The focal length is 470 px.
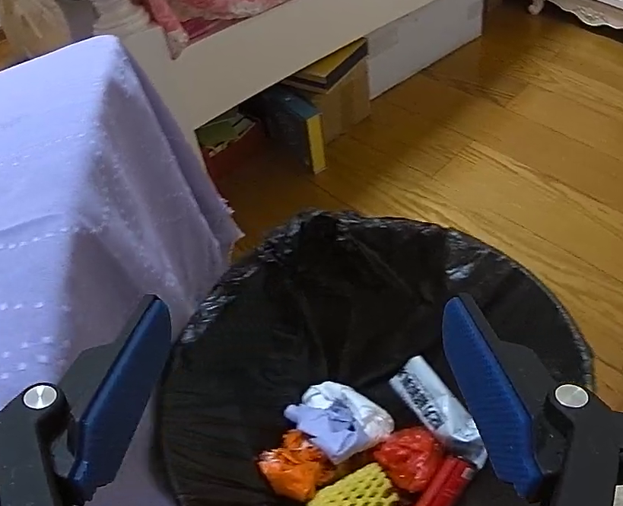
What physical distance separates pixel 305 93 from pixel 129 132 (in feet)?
2.494

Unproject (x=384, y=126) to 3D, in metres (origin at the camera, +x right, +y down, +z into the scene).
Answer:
(0.190, -0.324, 1.175)

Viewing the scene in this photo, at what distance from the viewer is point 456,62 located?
135.1 centimetres

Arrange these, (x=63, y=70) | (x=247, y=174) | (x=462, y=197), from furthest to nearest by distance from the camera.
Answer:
(x=247, y=174), (x=462, y=197), (x=63, y=70)

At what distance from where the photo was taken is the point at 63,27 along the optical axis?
82.3cm

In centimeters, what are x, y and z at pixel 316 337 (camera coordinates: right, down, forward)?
(0.4, 6.6, 36.0)

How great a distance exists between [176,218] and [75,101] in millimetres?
139

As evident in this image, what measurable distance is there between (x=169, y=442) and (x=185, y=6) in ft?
2.153

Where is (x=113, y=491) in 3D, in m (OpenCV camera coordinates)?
(-0.088, 0.111, 0.180)

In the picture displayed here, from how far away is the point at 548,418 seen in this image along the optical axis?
0.244ft

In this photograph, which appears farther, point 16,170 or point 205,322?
point 205,322

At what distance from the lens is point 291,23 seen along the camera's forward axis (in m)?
0.864

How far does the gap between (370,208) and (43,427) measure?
95.1 cm

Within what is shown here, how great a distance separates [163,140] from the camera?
38.3 centimetres

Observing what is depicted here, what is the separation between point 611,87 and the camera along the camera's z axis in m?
1.199

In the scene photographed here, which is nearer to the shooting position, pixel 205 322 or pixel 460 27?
pixel 205 322

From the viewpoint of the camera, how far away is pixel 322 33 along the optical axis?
0.939 m

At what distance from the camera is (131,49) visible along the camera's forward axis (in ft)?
2.042

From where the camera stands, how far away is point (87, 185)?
0.747ft

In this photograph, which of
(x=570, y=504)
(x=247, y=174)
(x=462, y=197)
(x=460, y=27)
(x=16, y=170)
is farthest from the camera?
(x=460, y=27)

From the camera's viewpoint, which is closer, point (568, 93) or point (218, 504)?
point (218, 504)

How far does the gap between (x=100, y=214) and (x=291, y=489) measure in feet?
0.692

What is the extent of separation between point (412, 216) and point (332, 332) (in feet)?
2.138
